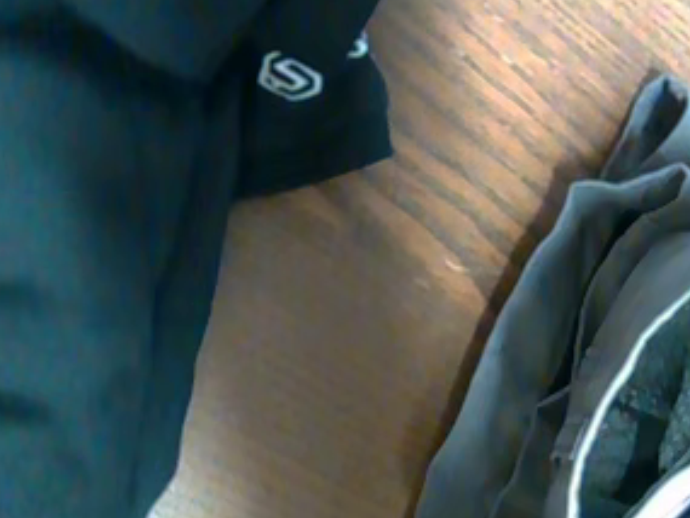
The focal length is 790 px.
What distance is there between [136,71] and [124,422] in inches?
3.49

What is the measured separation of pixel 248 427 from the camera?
0.229 meters

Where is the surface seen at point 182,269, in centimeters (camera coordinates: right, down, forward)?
(-4.3, 0.3, 21.3)

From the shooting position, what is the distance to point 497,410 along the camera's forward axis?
25.0 centimetres

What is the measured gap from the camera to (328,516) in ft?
0.771

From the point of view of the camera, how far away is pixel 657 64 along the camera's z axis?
0.284m

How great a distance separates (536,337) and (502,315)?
14mm

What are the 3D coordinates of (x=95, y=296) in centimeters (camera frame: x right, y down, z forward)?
(-6.3, 1.0, 20.5)

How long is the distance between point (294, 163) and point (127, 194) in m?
0.047

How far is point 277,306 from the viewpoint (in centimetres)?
23.3

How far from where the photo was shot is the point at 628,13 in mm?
281

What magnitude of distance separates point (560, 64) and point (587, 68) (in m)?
0.011

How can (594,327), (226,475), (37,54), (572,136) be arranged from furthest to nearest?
(572,136) > (594,327) > (226,475) > (37,54)

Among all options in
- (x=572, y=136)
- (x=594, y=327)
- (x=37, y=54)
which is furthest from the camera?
(x=572, y=136)

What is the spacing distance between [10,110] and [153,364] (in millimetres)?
71

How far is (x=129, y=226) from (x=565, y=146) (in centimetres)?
14.9

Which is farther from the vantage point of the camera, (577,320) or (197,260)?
(577,320)

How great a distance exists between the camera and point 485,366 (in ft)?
0.821

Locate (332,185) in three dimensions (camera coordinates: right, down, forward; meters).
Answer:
(-0.003, -0.022, 0.241)

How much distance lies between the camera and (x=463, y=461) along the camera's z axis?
24.6cm

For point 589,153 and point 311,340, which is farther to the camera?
point 589,153

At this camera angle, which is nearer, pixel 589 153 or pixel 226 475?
pixel 226 475

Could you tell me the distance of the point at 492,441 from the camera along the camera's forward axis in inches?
9.78
